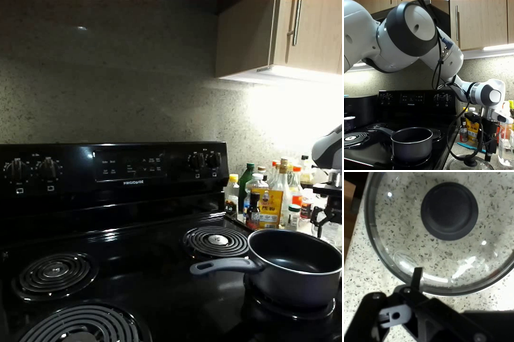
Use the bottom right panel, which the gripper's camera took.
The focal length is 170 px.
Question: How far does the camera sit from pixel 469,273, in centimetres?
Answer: 21

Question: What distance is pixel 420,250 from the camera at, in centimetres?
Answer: 21

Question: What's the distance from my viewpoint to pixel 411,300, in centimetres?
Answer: 11

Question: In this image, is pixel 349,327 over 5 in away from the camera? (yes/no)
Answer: no

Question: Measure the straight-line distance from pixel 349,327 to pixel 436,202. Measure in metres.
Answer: 0.13

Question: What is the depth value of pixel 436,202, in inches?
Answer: 7

